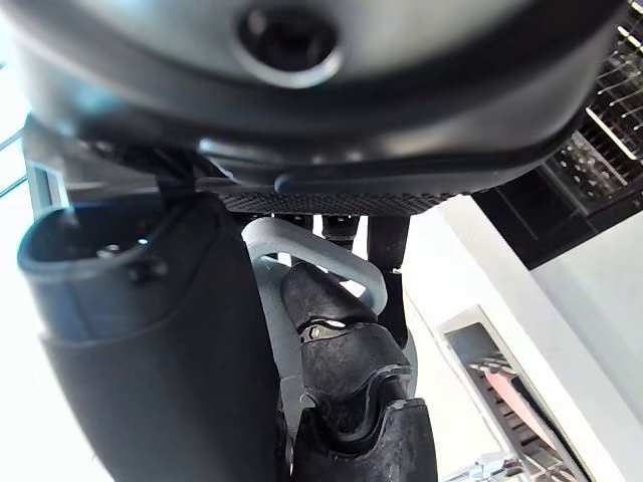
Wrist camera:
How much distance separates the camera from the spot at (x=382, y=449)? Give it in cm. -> ~6.8 centimetres
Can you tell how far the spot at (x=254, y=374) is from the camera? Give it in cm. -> ~7.0 centimetres
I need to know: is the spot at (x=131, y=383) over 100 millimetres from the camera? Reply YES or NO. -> NO
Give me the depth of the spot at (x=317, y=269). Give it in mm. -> ~98 millimetres
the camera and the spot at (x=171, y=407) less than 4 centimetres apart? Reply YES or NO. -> NO
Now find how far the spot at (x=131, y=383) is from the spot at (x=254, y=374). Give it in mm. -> ~26 millimetres
